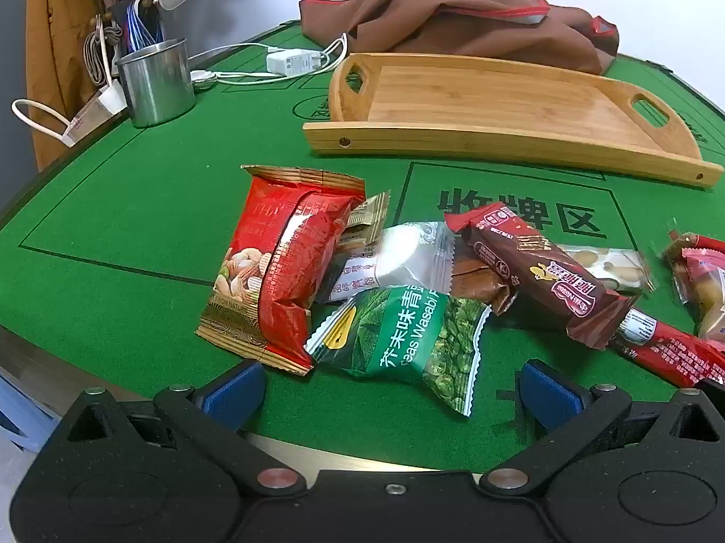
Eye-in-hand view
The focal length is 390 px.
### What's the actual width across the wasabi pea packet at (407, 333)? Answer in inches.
1.4 inches

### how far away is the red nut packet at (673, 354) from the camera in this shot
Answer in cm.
14.4 centimetres

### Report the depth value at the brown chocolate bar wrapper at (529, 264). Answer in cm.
15.5 centimetres

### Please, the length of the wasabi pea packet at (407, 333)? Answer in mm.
60 millimetres

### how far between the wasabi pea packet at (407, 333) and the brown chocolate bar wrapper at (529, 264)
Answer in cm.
5.8 centimetres

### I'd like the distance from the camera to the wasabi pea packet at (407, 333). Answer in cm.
14.5 centimetres

